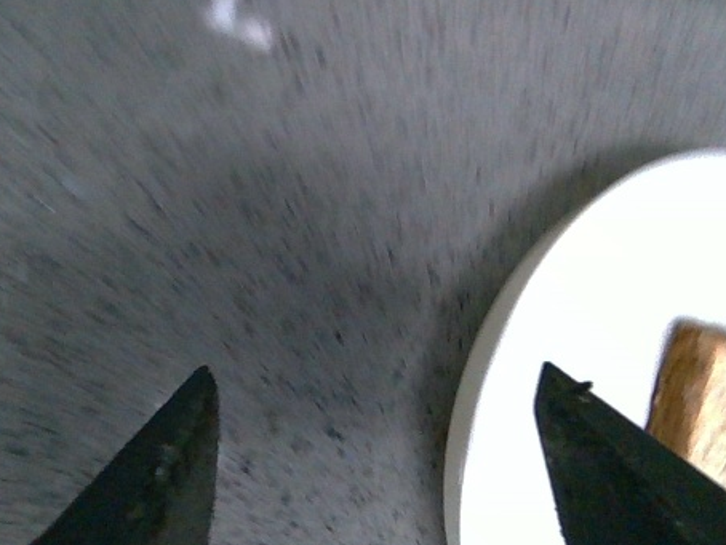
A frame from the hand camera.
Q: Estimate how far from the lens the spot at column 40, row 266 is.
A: 5 in.
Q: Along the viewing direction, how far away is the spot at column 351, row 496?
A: 7 in.
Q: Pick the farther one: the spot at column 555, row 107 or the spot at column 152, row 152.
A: The spot at column 555, row 107.
